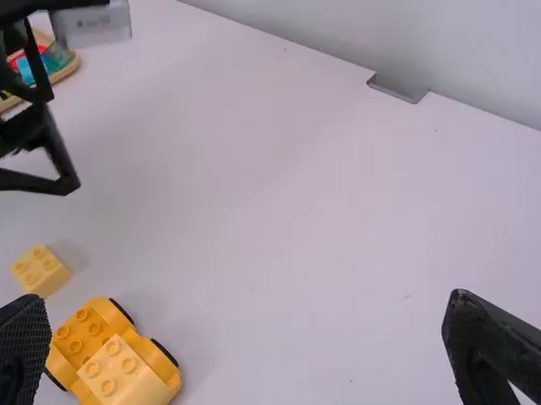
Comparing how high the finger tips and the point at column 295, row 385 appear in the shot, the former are higher.
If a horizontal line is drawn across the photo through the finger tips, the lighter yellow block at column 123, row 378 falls below it.
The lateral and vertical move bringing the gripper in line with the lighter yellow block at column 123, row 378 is 0.073 meters left and 0.153 meters down.
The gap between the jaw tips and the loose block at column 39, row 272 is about 0.288 meters.
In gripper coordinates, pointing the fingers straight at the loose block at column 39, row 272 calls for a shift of 0.163 meters left and 0.147 meters down.
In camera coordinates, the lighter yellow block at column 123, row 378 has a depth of 0.249 meters.
